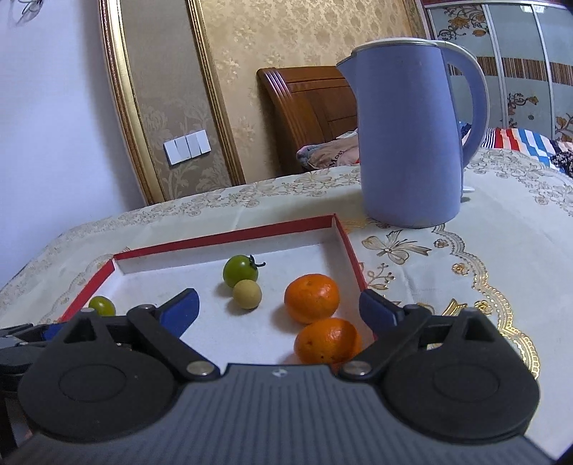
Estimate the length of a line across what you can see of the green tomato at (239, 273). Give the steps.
Real size ≈ 3.8 cm
Edge pixels: (231, 287), (250, 255)
Apparent size = √((250 − 231)² + (287 − 255)²) = 37 px
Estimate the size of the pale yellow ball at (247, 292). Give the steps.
Real size ≈ 2.8 cm
Edge pixels: (247, 279), (247, 309)
Apparent size = 309 − 279 = 30 px
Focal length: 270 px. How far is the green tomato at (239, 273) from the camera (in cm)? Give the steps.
Distance from the camera = focal length × real size ÷ apparent size = 270 × 3.8 ÷ 37 = 27.7 cm
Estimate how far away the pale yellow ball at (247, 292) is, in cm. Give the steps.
Distance from the camera = focal length × real size ÷ apparent size = 270 × 2.8 ÷ 30 = 25.2 cm
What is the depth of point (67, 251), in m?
0.520
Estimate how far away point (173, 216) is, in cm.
53.4
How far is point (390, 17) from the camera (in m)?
1.650
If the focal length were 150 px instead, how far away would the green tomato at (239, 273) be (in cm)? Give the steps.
Distance from the camera = focal length × real size ÷ apparent size = 150 × 3.8 ÷ 37 = 15.4 cm
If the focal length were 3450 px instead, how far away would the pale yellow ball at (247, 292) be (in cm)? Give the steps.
Distance from the camera = focal length × real size ÷ apparent size = 3450 × 2.8 ÷ 30 = 322.0 cm
